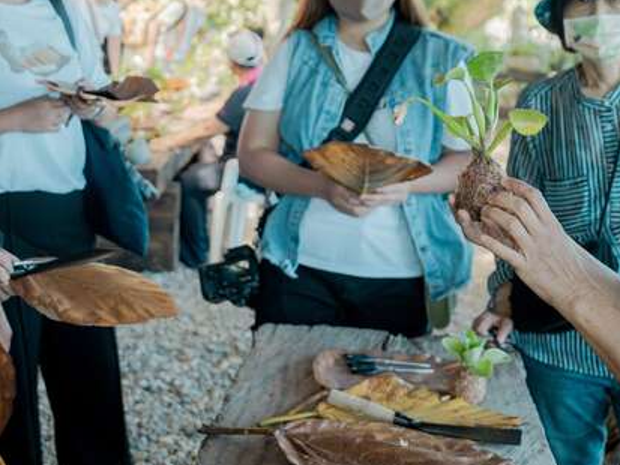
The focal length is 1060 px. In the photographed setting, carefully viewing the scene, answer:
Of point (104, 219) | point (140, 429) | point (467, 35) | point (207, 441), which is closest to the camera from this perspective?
point (207, 441)

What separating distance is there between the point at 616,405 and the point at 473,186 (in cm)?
119

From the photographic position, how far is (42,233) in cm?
323

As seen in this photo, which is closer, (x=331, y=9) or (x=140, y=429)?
(x=331, y=9)

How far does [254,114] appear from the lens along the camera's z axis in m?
3.08

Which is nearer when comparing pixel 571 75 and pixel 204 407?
pixel 571 75

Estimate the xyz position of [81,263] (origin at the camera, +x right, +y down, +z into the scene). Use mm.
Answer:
(-443, 59, 2146)

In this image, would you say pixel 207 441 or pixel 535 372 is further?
pixel 535 372

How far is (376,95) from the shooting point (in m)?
2.93

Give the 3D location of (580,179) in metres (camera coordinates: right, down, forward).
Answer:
(0.73, -0.14, 2.80)

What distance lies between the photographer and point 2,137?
124 inches

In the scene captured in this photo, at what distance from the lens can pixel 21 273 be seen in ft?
7.26

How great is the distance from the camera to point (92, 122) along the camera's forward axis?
330cm

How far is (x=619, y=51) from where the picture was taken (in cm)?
272

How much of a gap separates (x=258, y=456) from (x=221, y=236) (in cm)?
516

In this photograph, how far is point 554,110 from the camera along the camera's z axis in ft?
9.40

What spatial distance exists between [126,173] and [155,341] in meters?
2.64

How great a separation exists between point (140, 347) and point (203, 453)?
385 centimetres

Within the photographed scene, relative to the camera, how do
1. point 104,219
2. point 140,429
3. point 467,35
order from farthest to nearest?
point 467,35
point 140,429
point 104,219

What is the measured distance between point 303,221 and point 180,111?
195 inches

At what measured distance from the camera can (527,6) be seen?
52.5 feet

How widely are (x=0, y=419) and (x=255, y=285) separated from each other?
78cm

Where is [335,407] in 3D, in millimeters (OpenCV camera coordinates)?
(52, 338, 2068)
